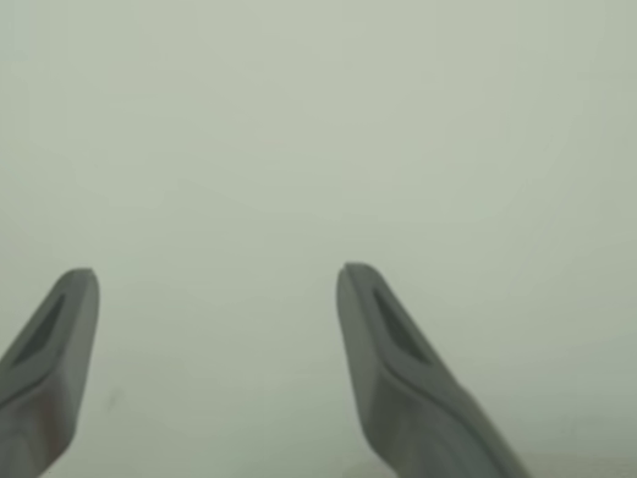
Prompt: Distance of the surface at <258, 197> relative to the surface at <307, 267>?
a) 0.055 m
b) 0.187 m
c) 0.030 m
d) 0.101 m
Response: d)

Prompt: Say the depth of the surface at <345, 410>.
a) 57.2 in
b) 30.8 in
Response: b)

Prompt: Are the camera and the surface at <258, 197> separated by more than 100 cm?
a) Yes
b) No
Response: b)

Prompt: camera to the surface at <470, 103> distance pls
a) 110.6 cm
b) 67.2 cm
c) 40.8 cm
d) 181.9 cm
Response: b)

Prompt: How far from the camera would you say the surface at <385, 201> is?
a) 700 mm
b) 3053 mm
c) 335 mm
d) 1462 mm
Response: a)

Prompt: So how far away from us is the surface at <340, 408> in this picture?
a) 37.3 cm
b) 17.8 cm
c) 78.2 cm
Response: c)

